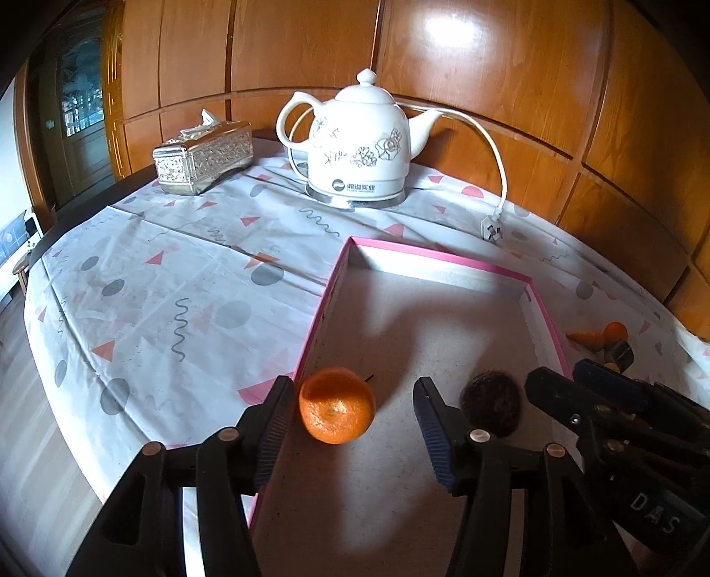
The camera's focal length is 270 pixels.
How far back is the silver tissue box seen at (x=202, y=158) relative to the white kettle seen at (x=360, y=149), as seen by the camera in metres? Reply in plain English. Depth-wise, the silver tissue box seen at (x=202, y=158) exceeds the white kettle seen at (x=360, y=149) by 0.052m.
Depth-wise, how much farther is the shallow pink-rimmed tray seen at (x=437, y=258) than the orange tangerine seen at (x=336, y=405) in metres? Reply in plain English. In this image, the shallow pink-rimmed tray seen at (x=437, y=258) is behind the orange tangerine seen at (x=336, y=405) by roughly 0.120m.
What depth does the camera see pixel (x=224, y=392) at in metres? Reply in plain English. The depth of pixel (x=224, y=392) is 0.156m.
Where along the depth axis is pixel (x=191, y=126), counting from the camera in metres? Reply in plain English. Seen from the camera, pixel (x=191, y=126) lies at a depth of 0.558m.
